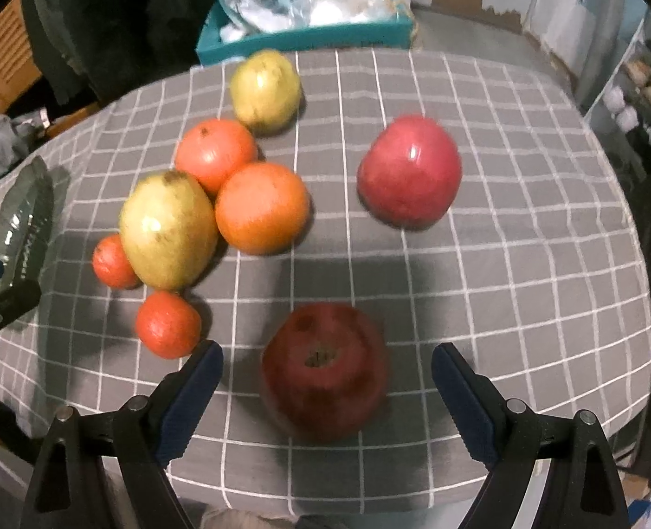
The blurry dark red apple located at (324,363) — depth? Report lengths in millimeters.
116mm

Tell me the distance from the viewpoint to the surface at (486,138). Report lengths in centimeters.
22.2cm

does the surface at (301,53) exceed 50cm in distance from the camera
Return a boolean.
false

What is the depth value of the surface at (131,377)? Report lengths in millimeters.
168mm

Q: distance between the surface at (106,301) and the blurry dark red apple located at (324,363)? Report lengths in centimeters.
19.9cm

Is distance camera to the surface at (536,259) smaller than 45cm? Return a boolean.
true

